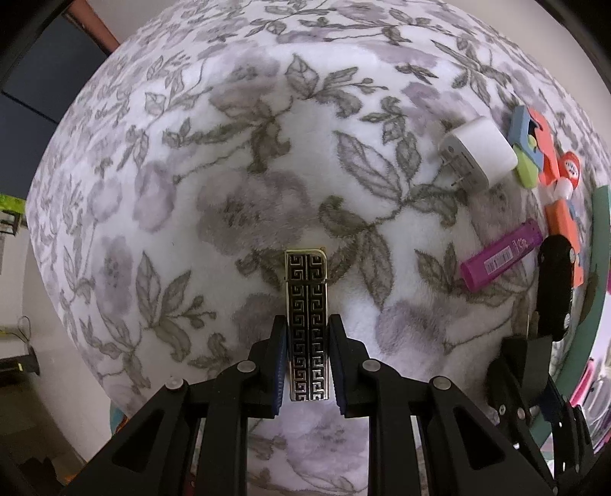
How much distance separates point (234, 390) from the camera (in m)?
0.064

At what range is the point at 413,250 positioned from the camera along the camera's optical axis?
4.83 inches

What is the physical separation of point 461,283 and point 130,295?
0.749 ft

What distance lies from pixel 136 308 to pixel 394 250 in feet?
0.596

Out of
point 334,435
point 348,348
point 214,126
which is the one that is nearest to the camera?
point 348,348

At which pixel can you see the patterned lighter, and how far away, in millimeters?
[307, 316], 109 millimeters

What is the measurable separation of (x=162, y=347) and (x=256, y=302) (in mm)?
82

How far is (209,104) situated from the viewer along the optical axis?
0.480ft

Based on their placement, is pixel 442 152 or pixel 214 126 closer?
pixel 442 152

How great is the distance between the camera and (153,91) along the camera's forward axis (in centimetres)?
16.0

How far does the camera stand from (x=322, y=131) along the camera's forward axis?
0.439ft

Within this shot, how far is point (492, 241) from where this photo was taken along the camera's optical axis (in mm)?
116

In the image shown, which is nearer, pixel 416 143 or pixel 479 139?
pixel 479 139

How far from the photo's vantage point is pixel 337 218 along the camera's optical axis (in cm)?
12.9

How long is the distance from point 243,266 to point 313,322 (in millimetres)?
53

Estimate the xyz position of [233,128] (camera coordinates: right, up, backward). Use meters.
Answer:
(-0.050, 0.095, -0.141)

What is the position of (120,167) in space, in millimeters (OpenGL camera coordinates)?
(-171, 88, -155)

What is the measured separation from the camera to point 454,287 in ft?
0.387
